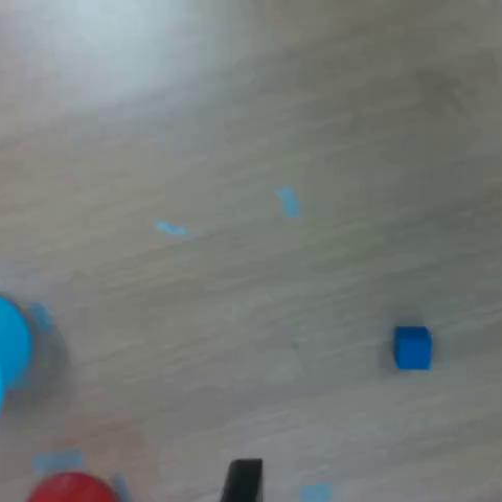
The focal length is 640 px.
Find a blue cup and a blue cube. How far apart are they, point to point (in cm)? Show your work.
Blue cup: pixel (5, 332), depth ≈ 46.9 cm
Blue cube: pixel (412, 340), depth ≈ 49.0 cm
Gap in the image plane ≈ 29.9 cm
Depth gap = 49.0 - 46.9 = 2.1 cm
Distance = √(gap in the image plane² + depth gap²) = √(29.9² + 2.1²) = 30.0 cm
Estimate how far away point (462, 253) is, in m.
0.493
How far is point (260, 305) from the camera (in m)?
0.506
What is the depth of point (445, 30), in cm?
44.5
